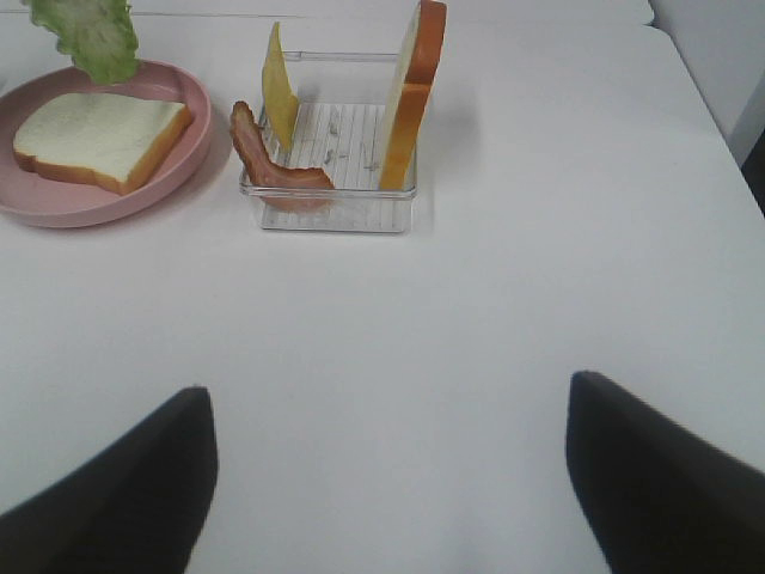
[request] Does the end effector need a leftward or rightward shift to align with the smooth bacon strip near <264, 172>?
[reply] Left.
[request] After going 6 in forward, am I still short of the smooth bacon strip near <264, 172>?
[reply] yes
